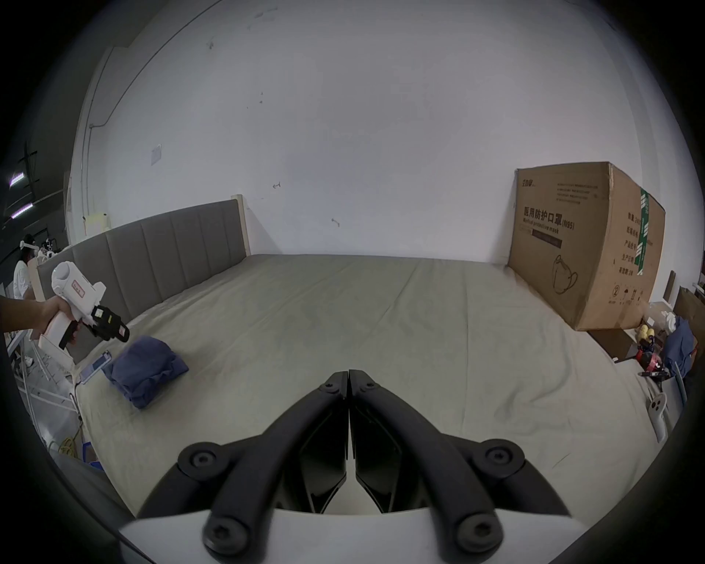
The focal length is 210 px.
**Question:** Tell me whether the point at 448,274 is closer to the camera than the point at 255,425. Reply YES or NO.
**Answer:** NO

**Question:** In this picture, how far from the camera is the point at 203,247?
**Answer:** Roughly 851 millimetres.

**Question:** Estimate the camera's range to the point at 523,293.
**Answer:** 603 millimetres from the camera.

